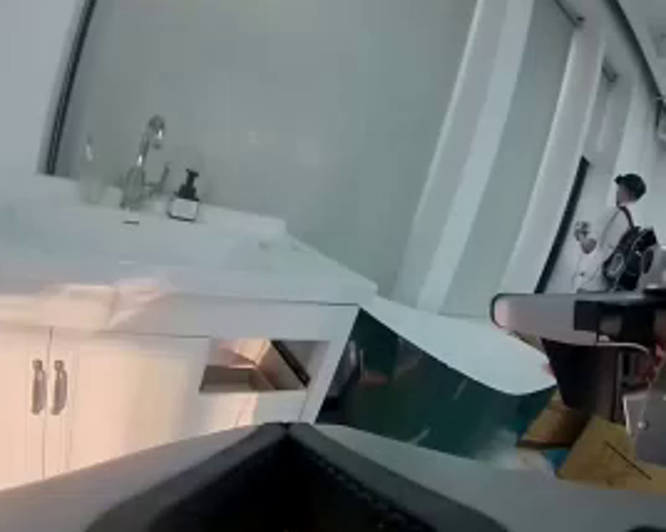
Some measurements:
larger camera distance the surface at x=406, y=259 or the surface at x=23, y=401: The surface at x=406, y=259.
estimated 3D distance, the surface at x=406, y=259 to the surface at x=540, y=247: 4 feet.
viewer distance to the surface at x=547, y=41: 6 feet.
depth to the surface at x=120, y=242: 3 feet.
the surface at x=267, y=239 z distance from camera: 4 feet.
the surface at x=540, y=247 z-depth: 8 feet.
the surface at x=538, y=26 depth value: 6 feet.
